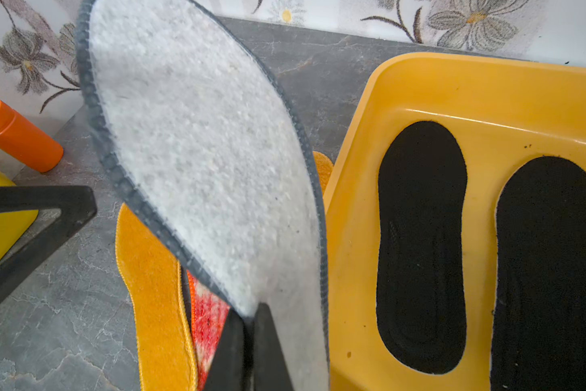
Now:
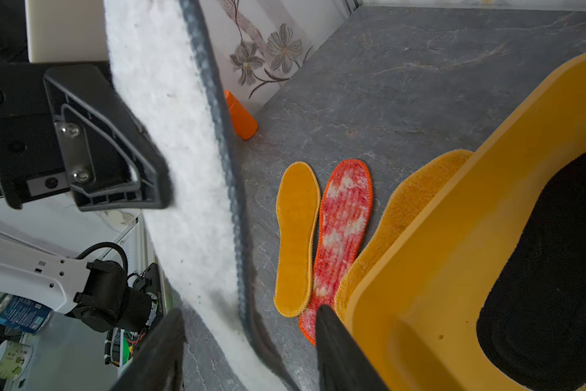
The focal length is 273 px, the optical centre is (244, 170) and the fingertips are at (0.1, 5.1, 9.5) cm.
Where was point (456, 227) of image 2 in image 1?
[335, 231]
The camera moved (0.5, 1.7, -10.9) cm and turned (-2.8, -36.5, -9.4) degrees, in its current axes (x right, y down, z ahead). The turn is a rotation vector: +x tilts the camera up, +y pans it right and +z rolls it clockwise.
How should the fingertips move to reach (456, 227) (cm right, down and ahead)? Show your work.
Same point in image 1: (335, 231)
Lens distortion: small
With the camera's turn undone = (335, 231) rotated by (2.8, 36.5, 9.4) degrees = (604, 292)
Shift in x = 604 - 456 = 148 px
Pixels from centre = 604 - 244 = 360 px
Depth = (focal length * move right - pixels from centre * move ahead) / shift = (273 * 0.5 - 360 * (-10.9)) / 148 = (136.5 - (-3924)) / 148 = 4060.5 / 148 = 27.4 cm
Right of the camera: about 21.3 cm
Down from the camera: about 5.4 cm
From the fingertips = (right, down, depth) - fingertips = (21.3, 5.4, 27.4) - (0.1, 5.1, 9.5) = (21.2, 0.3, 17.9) cm
Between the fingers? no
